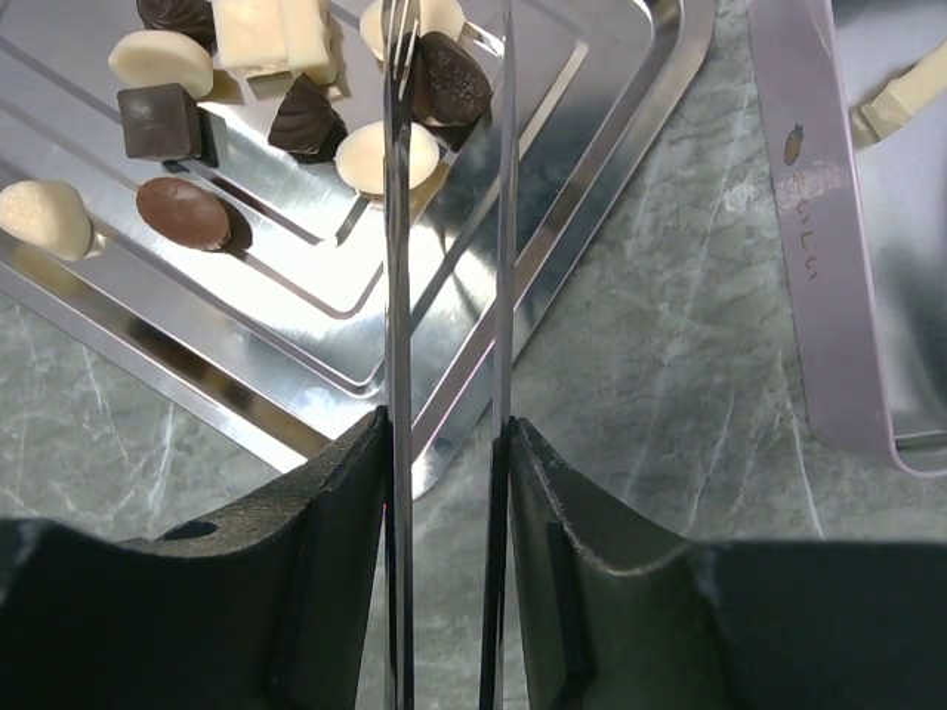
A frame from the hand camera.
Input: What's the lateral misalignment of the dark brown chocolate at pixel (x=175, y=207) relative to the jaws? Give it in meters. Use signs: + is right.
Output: -0.113
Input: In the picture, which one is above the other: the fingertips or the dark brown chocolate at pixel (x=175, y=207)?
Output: the dark brown chocolate at pixel (x=175, y=207)
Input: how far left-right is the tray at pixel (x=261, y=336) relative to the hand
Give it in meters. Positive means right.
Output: -0.085
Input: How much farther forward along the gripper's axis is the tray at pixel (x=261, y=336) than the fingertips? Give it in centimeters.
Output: 8.2
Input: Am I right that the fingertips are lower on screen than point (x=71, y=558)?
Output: no
